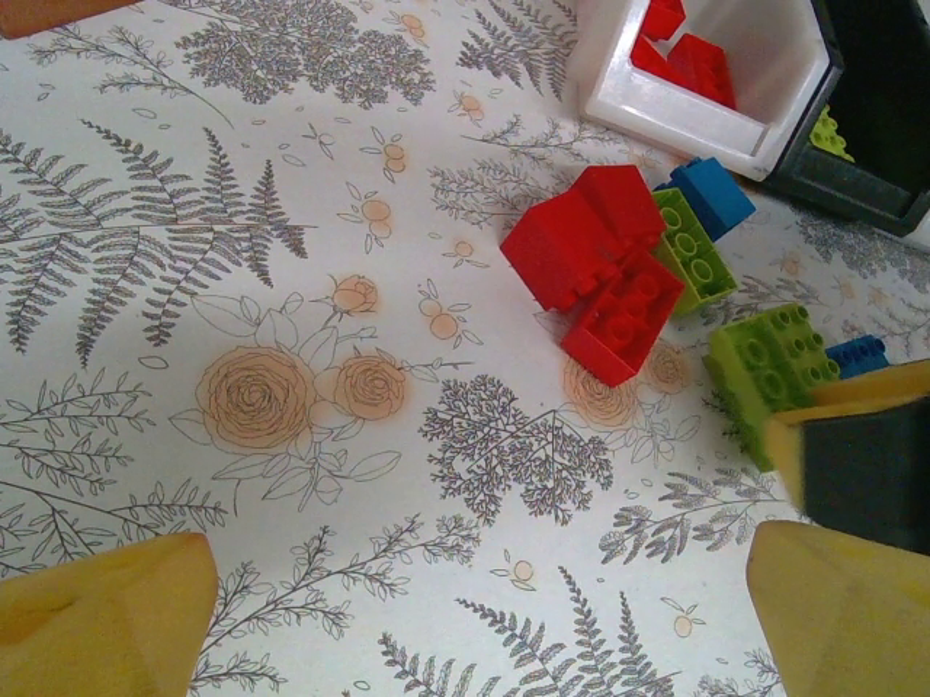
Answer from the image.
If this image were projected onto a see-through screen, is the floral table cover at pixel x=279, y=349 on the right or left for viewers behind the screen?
right

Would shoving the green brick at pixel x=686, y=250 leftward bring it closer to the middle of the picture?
yes

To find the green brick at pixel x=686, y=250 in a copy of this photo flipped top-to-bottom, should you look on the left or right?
right

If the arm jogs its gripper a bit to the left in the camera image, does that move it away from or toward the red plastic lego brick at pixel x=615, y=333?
away from

